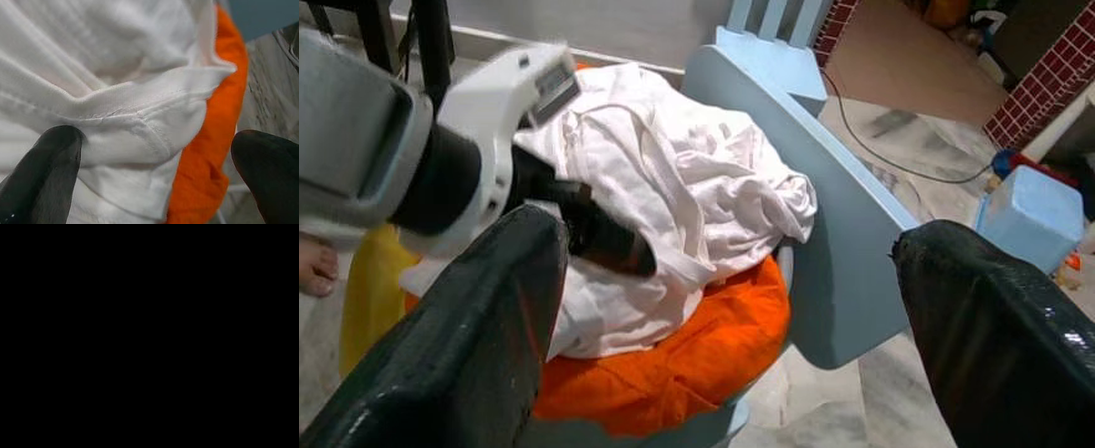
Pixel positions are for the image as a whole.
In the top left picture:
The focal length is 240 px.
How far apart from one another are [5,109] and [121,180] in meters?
0.060

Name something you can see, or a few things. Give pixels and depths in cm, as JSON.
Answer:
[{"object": "white garment", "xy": [101, 70], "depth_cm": 11.0}]

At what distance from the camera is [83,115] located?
0.100 metres

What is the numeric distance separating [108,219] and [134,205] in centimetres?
1.4

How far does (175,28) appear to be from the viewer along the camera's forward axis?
0.379 feet

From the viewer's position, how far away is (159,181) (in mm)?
130

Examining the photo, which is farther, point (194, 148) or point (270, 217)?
point (194, 148)

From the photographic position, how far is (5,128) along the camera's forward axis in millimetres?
92

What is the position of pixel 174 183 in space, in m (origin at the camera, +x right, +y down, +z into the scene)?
(0.018, 0.051, 0.171)

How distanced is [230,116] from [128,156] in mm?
125

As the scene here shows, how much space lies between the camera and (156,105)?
110mm

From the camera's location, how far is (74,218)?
0.380 feet

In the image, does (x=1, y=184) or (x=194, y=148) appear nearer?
(x=1, y=184)

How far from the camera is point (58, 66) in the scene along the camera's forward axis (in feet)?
0.308

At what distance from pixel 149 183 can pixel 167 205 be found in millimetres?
30

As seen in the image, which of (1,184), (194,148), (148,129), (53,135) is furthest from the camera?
(194,148)

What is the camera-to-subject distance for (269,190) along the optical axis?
0.080m

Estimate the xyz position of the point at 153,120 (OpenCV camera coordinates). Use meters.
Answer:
(0.002, 0.004, 0.111)
